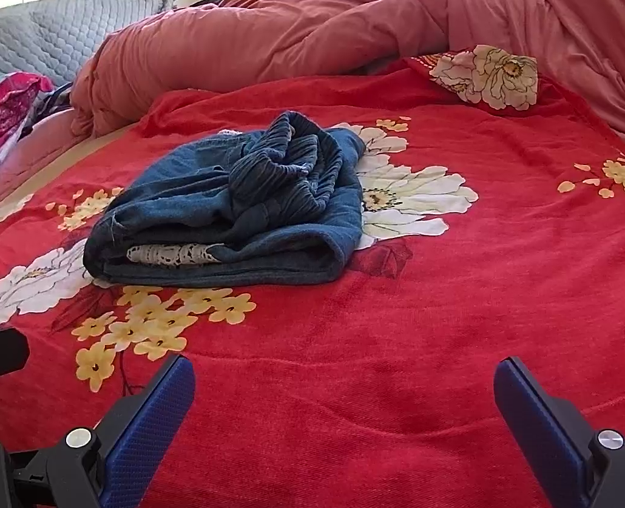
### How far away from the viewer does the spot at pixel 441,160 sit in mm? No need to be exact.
About 339 mm

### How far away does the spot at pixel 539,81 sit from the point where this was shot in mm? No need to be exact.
About 420 mm

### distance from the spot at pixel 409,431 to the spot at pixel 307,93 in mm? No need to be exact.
About 550 mm

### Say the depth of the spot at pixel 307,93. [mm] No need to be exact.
About 564 mm

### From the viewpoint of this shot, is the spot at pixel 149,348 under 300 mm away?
Yes

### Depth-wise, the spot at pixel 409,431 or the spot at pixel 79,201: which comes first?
The spot at pixel 409,431

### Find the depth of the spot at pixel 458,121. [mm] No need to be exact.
About 425 mm

